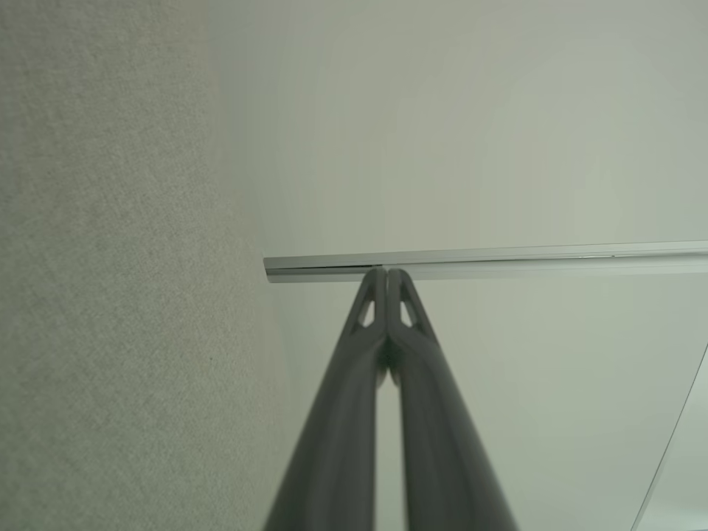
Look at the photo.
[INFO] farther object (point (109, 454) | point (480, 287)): point (480, 287)
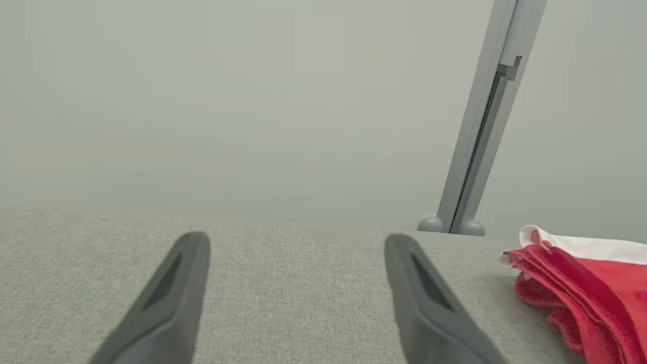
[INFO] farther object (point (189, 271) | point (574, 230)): point (574, 230)
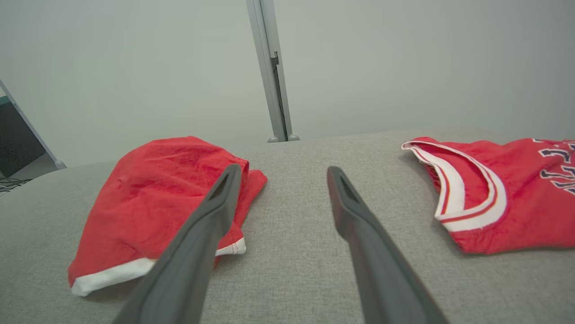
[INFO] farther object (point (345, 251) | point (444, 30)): point (444, 30)
